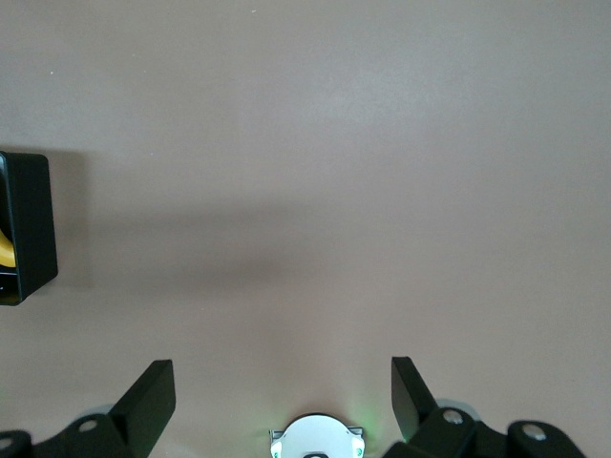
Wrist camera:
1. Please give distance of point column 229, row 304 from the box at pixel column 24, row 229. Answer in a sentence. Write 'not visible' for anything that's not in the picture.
The actual distance between point column 229, row 304 and the box at pixel column 24, row 229 is close to 34.3 cm.
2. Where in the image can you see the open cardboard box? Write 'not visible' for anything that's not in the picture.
not visible
